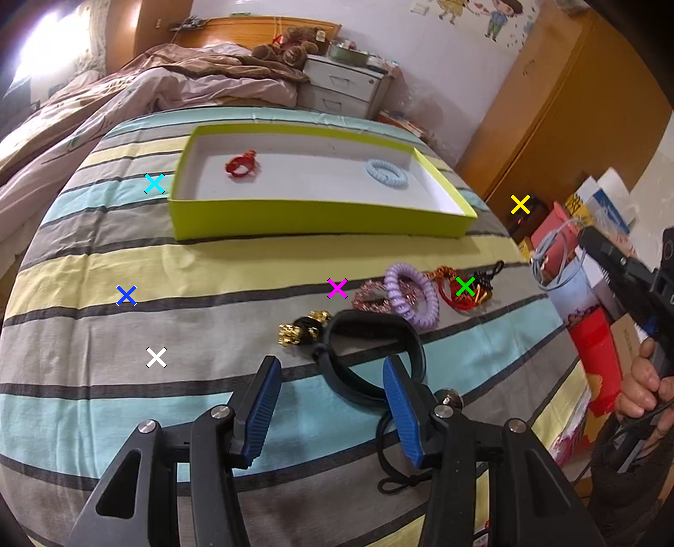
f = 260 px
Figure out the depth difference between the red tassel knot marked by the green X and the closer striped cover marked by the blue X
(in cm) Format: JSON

{"value_cm": 8.1}

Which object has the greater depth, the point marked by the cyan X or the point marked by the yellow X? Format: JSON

{"value": "point marked by the yellow X"}

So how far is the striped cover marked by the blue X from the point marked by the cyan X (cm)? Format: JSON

{"value_cm": 12.6}

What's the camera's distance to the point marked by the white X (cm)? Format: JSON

{"value_cm": 11.1}

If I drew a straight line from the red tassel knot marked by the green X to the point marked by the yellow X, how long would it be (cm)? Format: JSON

{"value_cm": 91.9}

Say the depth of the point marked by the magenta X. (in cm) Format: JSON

{"value_cm": 17.2}

